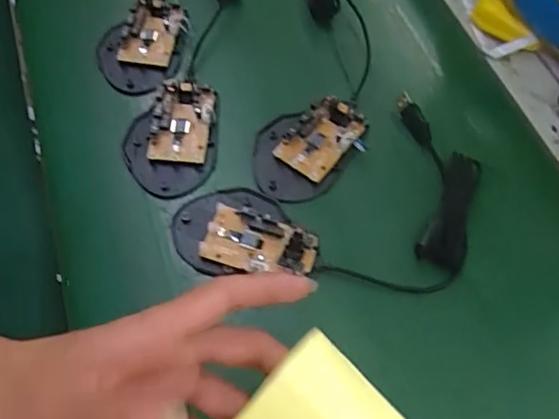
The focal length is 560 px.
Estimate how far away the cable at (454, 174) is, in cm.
42.8
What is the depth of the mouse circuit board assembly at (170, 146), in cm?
45.2
